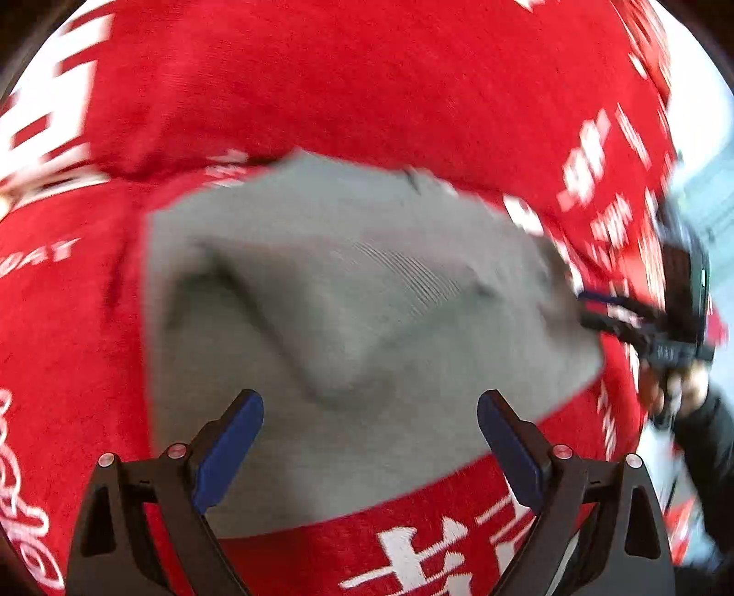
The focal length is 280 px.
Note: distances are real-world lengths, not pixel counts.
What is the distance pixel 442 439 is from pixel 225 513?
151mm

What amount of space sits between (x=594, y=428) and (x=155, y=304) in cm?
47.6

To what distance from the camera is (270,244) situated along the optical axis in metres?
0.21

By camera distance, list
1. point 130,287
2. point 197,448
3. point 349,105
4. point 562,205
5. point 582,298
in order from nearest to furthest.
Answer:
1. point 197,448
2. point 130,287
3. point 349,105
4. point 582,298
5. point 562,205

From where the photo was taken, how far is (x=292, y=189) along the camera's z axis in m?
0.24

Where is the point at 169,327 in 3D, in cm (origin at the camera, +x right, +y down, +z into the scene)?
(-13.7, 1.1, 16.0)

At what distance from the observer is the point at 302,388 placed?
0.560 feet

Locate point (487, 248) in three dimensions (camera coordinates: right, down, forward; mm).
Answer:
(134, -71, 294)

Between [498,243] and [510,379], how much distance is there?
0.17m

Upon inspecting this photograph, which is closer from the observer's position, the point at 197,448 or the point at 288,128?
the point at 197,448

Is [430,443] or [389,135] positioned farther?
[389,135]

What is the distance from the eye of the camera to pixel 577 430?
0.24 m

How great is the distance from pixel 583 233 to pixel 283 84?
2.367 feet

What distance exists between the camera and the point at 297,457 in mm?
148

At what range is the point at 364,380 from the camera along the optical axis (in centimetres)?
18.6

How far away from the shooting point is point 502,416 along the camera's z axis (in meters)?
0.09

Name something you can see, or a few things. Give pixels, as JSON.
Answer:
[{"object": "small grey garment", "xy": [349, 330]}]

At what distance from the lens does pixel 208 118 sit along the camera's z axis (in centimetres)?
17.6
